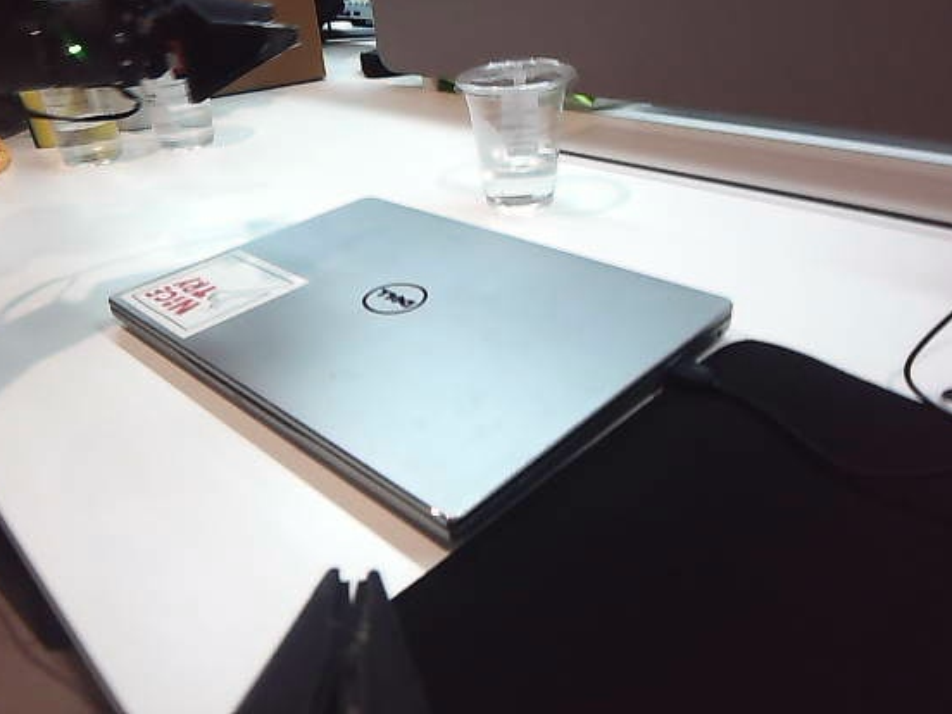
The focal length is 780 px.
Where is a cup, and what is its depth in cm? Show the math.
Location: (513, 93)
Endpoints: (509, 206), (516, 58)
Apparent size = sqrt((516 - 509)^2 + (206 - 58)^2) = 148 px
True size: about 12.1 cm
Depth = focal length * true size / apparent size = 780 * 12.1 / 148 = 63.8 cm
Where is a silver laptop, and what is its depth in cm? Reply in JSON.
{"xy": [444, 359], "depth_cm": 40.9}
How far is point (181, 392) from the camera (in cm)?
44.2
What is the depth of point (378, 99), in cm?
105.1
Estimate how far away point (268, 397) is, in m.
0.39
